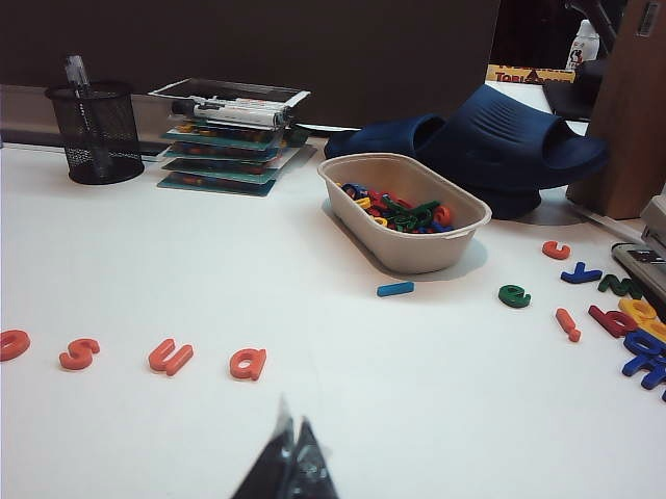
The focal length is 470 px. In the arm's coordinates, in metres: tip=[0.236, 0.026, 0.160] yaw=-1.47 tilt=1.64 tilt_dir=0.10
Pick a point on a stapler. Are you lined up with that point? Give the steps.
Stapler: at (643, 260)
Going straight down, the gripper lands: below the image
Offset right in the image ~ 0.277 m
Offset up in the image ~ 0.309 m
Image right, in the arm's axes = (cos(yaw), sin(yaw)) = (cos(-1.47), sin(-1.47)) = (0.101, -0.995)
Image up, in the arm's axes = (-sin(yaw), cos(yaw)) = (0.995, 0.101)
Move = offset right * image right + offset up * image up = 0.277 * (0.101, -0.995) + 0.309 * (0.995, 0.101) = (0.335, -0.244) m
Target = tip + move = (0.236, 0.026) + (0.335, -0.244) = (0.571, -0.218) m
Distance to move = sqrt(0.335**2 + (-0.244)**2) = 0.414 m
Lined up (within 0.02 m)? 0.414 >= 0.02, so no
